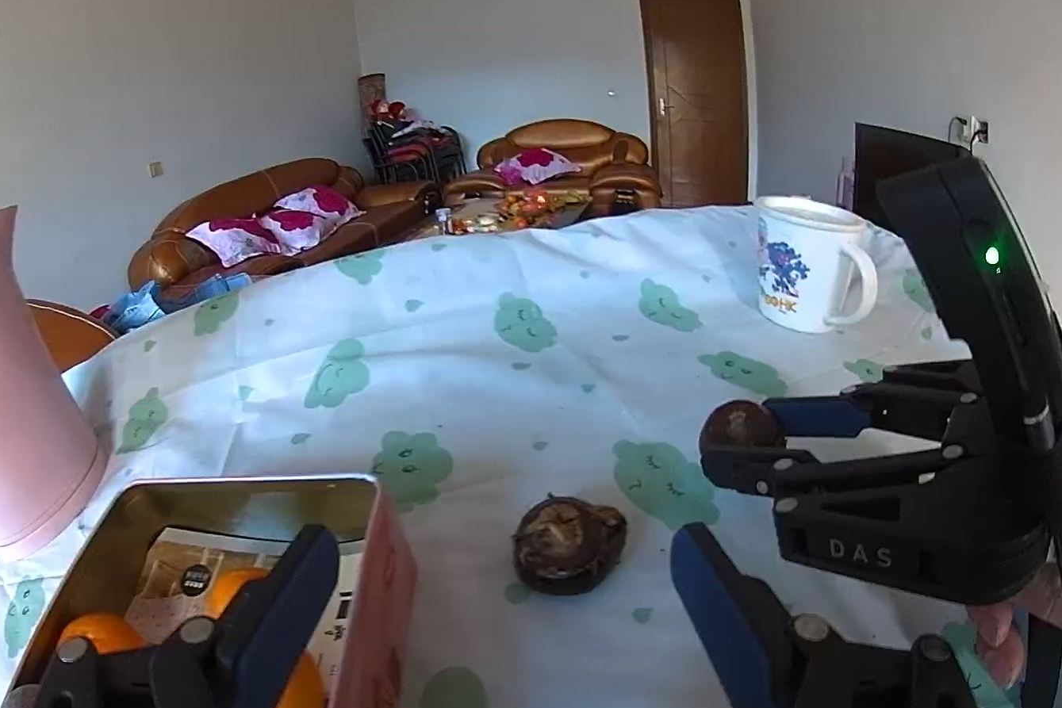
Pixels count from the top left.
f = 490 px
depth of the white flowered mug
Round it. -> 29 cm
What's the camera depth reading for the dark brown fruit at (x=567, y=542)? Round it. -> 17 cm
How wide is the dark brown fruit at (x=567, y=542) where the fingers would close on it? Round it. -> 4 cm
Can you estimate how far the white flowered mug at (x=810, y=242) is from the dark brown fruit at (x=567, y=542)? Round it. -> 29 cm
